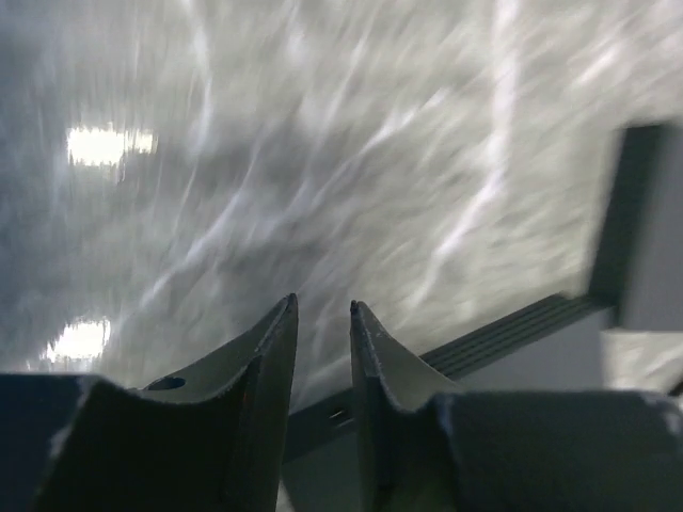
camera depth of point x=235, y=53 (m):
0.137
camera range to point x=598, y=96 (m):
0.195
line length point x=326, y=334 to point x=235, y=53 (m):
0.107
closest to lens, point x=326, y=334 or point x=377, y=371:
point x=377, y=371
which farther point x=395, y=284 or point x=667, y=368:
point x=667, y=368
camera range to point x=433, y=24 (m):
0.159
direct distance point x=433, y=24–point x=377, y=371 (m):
0.139
